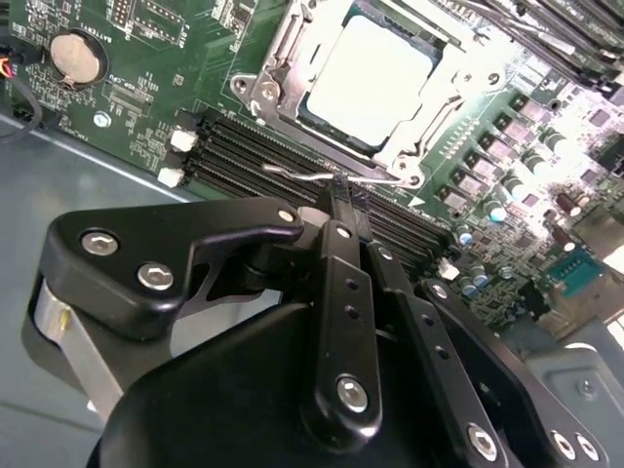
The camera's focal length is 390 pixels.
* **nearer of pixel (395, 41) and pixel (398, 327):** pixel (398, 327)
* **nearest pick (pixel (287, 256), pixel (338, 53)):** pixel (287, 256)
* **distance from camera to pixel (565, 245):** 19.7cm
* **camera range to pixel (598, 204):** 19.6cm
* **estimated 3D distance, pixel (565, 245) to pixel (395, 41):** 13.5cm
